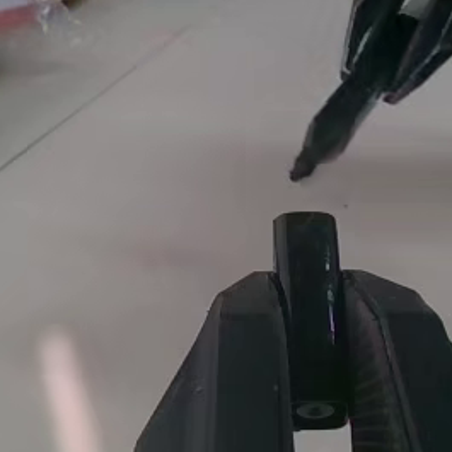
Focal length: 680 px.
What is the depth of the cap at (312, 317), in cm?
9.8
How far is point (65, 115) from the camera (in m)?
0.414
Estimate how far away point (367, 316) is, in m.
0.082
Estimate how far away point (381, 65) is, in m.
0.191
